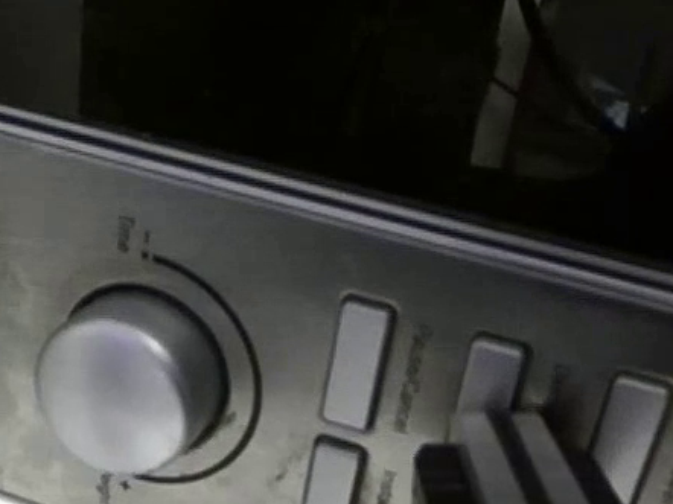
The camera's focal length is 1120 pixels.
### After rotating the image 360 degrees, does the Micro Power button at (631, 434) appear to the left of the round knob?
No

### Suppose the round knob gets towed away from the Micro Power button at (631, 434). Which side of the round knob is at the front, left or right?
Left

